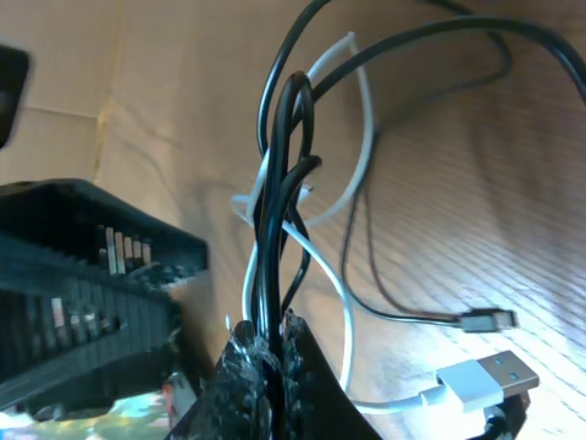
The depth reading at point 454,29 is 218 millimeters.
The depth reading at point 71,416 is 370 millimeters.
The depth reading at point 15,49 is 133 millimeters.
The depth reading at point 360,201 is 270 millimeters.
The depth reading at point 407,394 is 239 millimeters.
